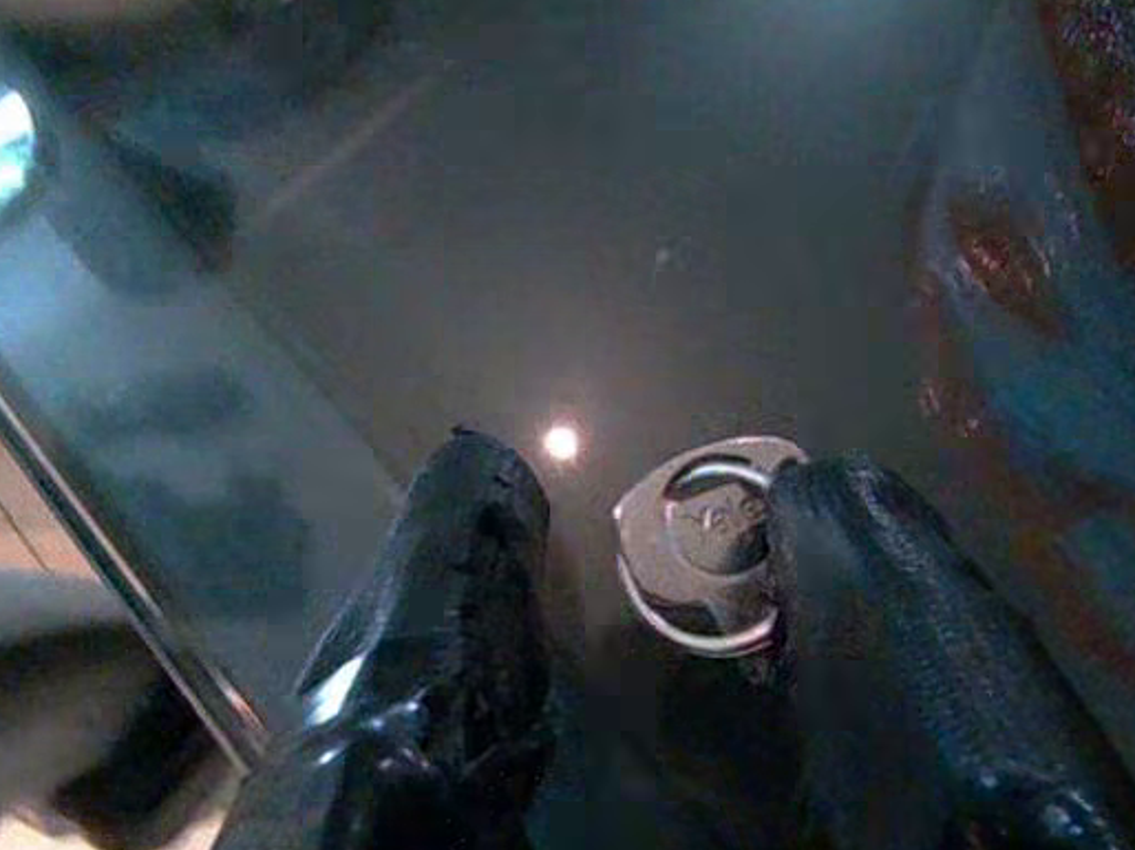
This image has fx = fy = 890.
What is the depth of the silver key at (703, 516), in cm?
9.6
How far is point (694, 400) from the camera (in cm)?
12.0
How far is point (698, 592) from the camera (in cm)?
9.5
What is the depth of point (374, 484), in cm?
12.9
